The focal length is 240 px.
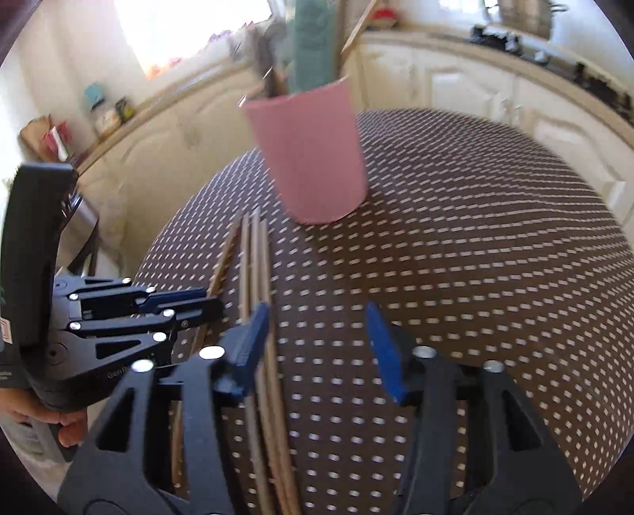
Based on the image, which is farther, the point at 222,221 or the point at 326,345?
the point at 222,221

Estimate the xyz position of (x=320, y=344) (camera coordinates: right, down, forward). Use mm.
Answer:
(1, 62, 143)

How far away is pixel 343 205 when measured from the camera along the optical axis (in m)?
0.202

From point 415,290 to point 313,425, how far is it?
106 millimetres

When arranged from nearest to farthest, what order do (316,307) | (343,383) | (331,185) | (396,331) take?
(396,331) → (343,383) → (316,307) → (331,185)

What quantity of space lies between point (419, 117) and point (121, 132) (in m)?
1.151

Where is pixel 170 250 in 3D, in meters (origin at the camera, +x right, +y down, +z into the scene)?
(-0.160, 0.008, 0.231)

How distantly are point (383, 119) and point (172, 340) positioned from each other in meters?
0.351

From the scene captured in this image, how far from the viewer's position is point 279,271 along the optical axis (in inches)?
7.27

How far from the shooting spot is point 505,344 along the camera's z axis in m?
0.110

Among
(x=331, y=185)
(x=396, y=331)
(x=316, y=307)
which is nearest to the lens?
(x=396, y=331)

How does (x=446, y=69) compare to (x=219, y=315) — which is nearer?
(x=219, y=315)

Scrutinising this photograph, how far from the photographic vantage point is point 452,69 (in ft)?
1.678

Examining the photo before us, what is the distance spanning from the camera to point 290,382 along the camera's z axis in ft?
0.429

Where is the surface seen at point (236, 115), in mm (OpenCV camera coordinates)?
(-359, -565, 932)

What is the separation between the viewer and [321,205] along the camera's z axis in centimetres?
19.6

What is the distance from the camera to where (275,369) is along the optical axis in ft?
0.451

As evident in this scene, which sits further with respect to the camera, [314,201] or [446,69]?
[446,69]

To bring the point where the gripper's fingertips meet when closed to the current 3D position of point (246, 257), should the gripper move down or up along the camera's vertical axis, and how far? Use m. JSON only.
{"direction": "up", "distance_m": 0.025}

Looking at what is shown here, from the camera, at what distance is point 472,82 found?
476 millimetres

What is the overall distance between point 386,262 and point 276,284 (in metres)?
0.081

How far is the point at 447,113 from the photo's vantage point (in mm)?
296

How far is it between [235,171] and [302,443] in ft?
0.995

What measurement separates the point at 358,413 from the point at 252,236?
0.166 metres

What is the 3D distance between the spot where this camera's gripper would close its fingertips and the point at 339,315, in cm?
2.8

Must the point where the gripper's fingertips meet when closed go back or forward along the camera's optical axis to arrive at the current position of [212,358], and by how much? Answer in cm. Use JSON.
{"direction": "back", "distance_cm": 5.8}

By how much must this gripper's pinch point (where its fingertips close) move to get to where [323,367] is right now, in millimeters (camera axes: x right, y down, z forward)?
(2, 37, 4)
